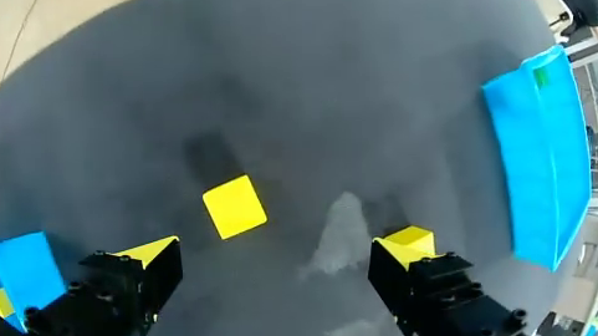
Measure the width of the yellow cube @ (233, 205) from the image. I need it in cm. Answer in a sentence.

I'd say 3.0 centimeters.

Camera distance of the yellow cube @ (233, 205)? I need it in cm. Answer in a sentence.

I'd say 15.3 centimeters.

